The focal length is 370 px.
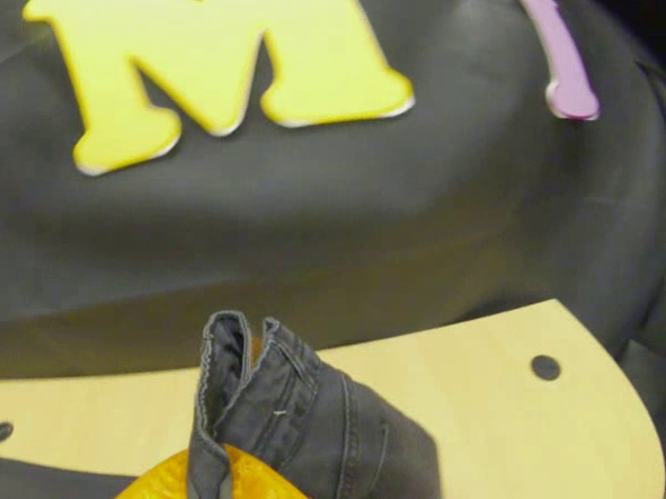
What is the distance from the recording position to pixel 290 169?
35.7 centimetres

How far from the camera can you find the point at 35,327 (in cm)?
35.9

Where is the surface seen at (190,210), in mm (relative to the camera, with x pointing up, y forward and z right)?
(49, 351, -145)

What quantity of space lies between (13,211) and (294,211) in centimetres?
33.2

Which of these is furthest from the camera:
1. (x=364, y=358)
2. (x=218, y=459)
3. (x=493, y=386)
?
(x=364, y=358)

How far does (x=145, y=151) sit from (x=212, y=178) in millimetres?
79

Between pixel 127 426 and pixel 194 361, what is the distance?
151 mm

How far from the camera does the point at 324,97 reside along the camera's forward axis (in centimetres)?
33.4

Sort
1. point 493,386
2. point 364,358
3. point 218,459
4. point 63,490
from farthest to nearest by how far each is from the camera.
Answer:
1. point 364,358
2. point 493,386
3. point 63,490
4. point 218,459

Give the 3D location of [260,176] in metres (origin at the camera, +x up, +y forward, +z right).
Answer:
(0.086, 0.354, -0.069)

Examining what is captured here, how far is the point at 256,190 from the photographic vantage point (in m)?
0.358

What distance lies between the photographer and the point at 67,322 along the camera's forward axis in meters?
0.372

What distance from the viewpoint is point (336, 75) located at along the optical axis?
32.7cm

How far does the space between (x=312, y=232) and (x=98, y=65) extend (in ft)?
1.024

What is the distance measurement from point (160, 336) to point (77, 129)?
0.326 metres

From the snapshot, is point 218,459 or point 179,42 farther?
point 179,42

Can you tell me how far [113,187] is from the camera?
32.4 cm

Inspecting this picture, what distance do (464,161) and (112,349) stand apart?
1.805 feet

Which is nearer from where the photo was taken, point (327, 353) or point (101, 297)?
point (101, 297)

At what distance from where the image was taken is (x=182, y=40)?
28.3cm

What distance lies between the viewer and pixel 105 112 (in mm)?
292

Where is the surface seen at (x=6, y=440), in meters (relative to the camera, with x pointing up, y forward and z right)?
(-0.330, 0.295, -0.479)
